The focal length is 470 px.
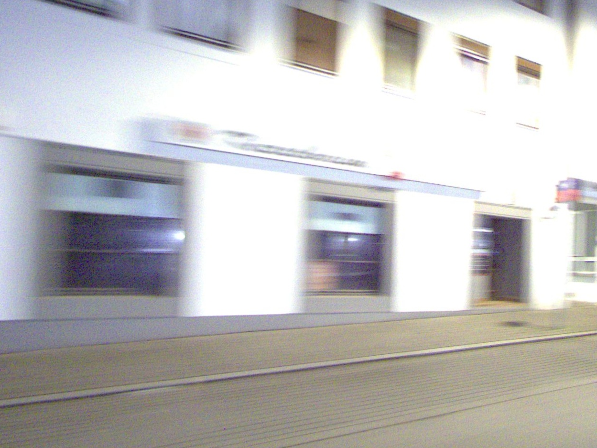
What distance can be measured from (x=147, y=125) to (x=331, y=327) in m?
4.33

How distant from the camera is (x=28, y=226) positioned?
6.77 m

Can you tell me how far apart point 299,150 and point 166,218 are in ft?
8.12

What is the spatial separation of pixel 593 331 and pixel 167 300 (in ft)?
25.4

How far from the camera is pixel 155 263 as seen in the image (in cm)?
771

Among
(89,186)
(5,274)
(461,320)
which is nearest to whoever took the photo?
(5,274)

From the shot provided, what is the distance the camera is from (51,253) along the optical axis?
712 cm

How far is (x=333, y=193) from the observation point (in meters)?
8.78

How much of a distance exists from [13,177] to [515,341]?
7.86m

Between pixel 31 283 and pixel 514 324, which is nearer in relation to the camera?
pixel 31 283

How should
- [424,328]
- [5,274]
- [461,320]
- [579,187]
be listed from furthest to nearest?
[579,187] > [461,320] > [424,328] > [5,274]

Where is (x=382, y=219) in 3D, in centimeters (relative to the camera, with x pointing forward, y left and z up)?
(935, -169, 9)

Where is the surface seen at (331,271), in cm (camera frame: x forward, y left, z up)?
(902, -64, -87)

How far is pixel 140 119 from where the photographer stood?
7411mm

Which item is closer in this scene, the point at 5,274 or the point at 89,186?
the point at 5,274

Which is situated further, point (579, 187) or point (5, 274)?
point (579, 187)

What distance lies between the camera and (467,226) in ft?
33.2

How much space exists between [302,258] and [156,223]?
249 centimetres

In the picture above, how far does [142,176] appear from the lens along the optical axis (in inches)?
297

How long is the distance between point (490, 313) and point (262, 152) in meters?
5.77

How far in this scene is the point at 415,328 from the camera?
811cm

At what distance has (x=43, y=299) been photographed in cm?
681

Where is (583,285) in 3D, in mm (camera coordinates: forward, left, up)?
(12985, -8359, -1727)
